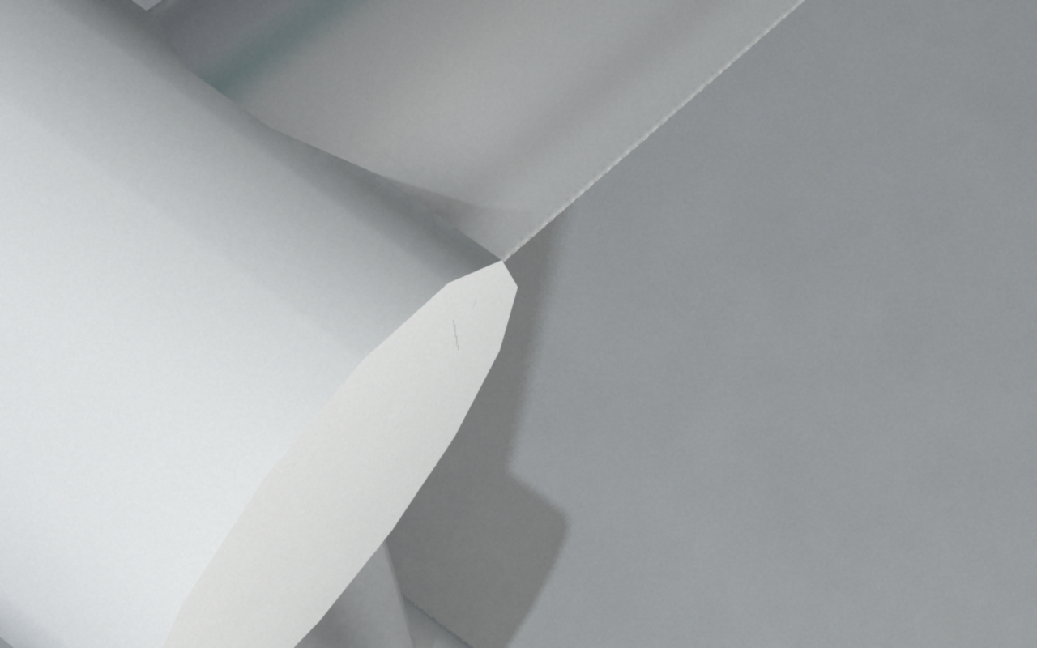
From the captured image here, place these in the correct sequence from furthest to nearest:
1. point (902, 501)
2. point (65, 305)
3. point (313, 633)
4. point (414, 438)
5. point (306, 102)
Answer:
1. point (902, 501)
2. point (313, 633)
3. point (414, 438)
4. point (306, 102)
5. point (65, 305)

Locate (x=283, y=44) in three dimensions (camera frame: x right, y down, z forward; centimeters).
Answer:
(-3.7, -4.4, 30.4)

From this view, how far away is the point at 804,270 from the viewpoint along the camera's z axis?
99.1 centimetres

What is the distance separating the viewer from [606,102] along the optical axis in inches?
13.10

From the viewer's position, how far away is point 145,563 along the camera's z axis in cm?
26.3

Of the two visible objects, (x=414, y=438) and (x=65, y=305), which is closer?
(x=65, y=305)

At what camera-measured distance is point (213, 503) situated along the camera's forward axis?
0.854 feet

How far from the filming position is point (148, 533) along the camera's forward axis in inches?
10.34

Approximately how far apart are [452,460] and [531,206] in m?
0.63

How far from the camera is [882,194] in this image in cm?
100.8

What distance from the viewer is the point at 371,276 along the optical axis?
0.28 meters

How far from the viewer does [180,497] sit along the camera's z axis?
26.1cm

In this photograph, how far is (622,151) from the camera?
0.35m

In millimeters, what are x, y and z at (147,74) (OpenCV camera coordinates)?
(-56, -38, 289)

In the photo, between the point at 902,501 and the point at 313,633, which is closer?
the point at 313,633

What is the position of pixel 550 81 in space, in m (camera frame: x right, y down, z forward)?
(0.005, -0.041, 0.323)

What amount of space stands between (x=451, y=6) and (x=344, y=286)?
63mm

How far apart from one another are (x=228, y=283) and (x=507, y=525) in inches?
26.75

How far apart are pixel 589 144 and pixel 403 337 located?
0.245ft

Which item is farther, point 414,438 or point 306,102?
point 414,438

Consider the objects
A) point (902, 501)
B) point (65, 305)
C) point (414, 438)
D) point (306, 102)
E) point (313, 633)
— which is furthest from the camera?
point (902, 501)

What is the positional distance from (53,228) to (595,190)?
2.441 ft

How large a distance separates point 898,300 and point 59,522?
766 mm
